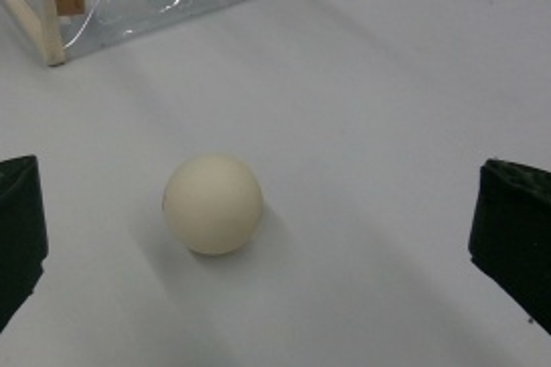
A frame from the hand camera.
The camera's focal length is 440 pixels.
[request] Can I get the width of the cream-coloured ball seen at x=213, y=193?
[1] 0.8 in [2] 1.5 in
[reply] 2
